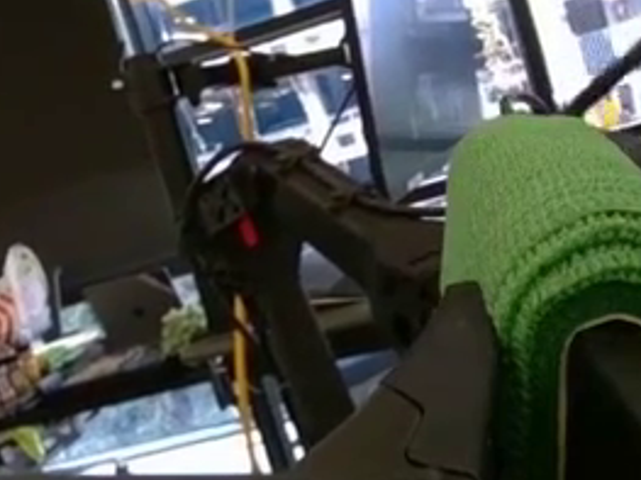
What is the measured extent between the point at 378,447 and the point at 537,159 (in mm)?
63

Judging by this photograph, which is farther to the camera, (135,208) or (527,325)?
(135,208)

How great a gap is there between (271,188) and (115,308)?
1.918 metres

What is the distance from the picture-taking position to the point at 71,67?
10.850 feet

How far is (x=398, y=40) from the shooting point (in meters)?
1.011

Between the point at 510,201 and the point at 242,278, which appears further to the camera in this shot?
the point at 242,278

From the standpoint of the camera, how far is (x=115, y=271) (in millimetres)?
3401

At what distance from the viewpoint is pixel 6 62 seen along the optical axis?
3.382m

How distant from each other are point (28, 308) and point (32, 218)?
0.378 metres

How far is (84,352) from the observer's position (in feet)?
7.925

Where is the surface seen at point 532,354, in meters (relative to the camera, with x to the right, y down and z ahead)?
(0.025, 0.013, 0.090)

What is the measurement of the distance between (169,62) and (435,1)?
424 mm

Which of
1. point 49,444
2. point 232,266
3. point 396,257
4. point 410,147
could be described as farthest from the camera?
point 49,444

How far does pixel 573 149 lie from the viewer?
4.51 inches

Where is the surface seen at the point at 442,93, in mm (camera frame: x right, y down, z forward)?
(187, -223, 1178)

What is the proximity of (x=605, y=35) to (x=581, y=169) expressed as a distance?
2960mm

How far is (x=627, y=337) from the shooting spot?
3.29 inches

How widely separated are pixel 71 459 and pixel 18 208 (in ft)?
3.614

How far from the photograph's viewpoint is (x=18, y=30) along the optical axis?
10.959 feet

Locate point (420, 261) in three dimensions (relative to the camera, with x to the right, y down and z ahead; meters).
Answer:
(0.060, 0.013, 0.466)

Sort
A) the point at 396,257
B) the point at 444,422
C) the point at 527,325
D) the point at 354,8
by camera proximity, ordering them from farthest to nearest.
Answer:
the point at 354,8, the point at 396,257, the point at 527,325, the point at 444,422

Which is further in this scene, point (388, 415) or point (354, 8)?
point (354, 8)

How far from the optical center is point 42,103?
337.1 centimetres
